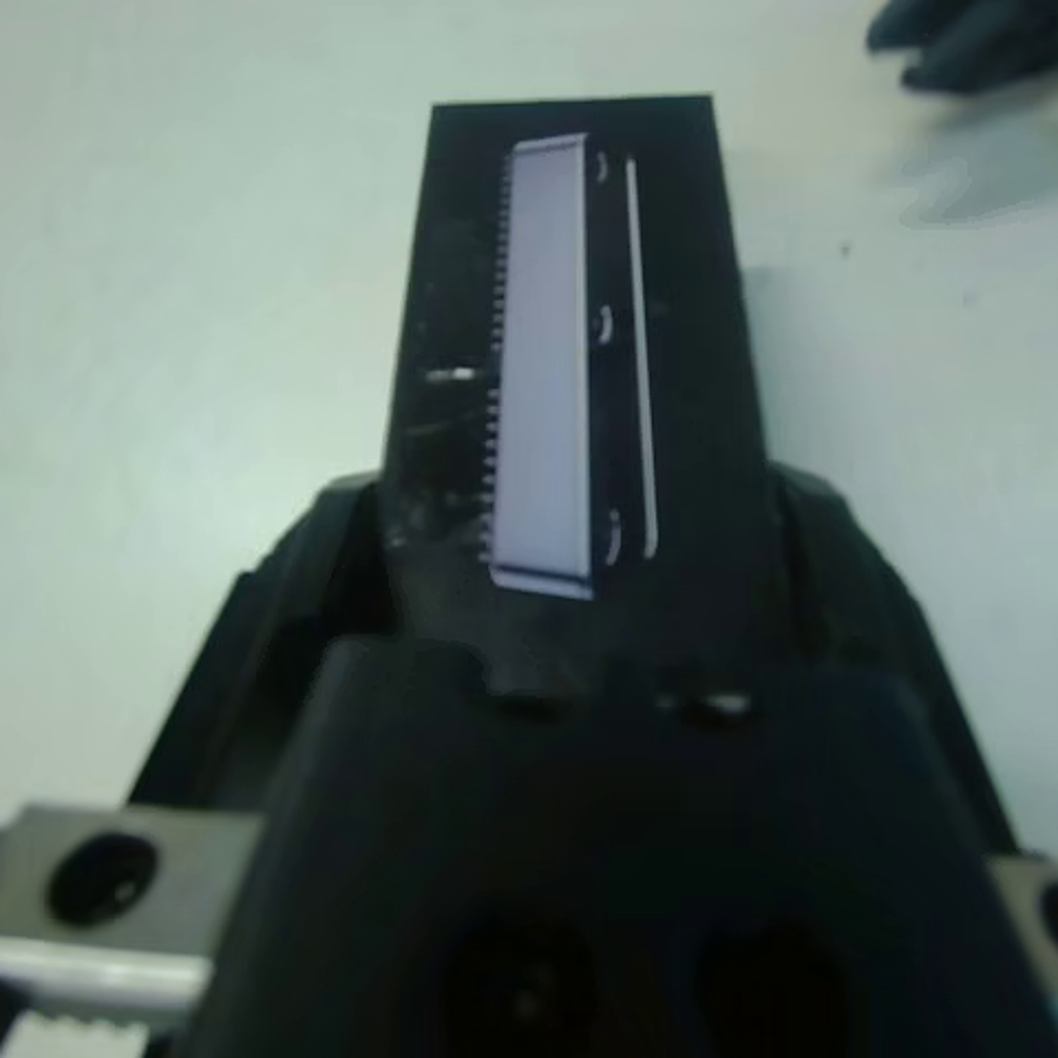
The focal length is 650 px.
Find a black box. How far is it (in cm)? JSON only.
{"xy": [582, 513], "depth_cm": 9.2}
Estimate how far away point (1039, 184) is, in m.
0.169
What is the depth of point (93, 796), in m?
0.156
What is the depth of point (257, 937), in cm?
4.0
